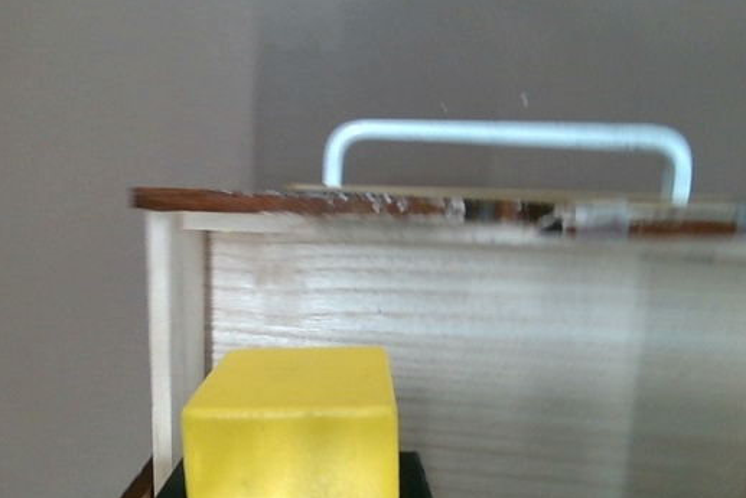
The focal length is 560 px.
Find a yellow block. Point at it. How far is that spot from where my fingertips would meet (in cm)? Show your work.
Where the fingertips would meet: at (300, 478), depth ≈ 16.4 cm
Yellow block: at (290, 430), depth ≈ 12.7 cm
Forward = object depth - fingertip depth = 12.7 - 16.4 = -3.7 cm
Right of the fingertips ≈ 0.0 cm
Down from the fingertips ≈ -2.4 cm
Distance = √(forward² + right² + down²) = √((-3.7)² + 0.0² + (-2.4)²) = 4.4 cm
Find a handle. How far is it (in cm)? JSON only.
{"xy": [665, 142], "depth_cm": 24.9}
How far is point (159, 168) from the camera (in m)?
0.413
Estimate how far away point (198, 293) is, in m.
0.303
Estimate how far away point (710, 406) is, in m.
0.300
